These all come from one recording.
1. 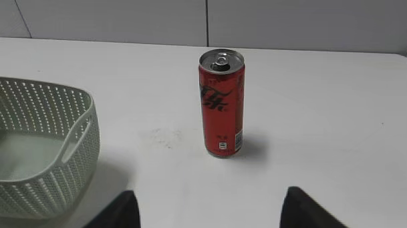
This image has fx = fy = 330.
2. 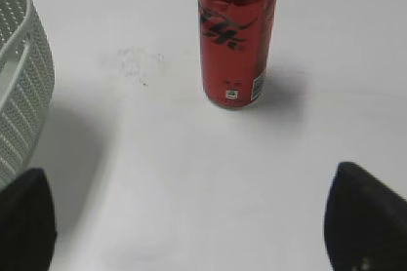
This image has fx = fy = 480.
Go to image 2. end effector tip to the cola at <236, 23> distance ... 0.20 metres
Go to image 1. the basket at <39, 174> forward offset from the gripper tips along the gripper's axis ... 0.17 metres
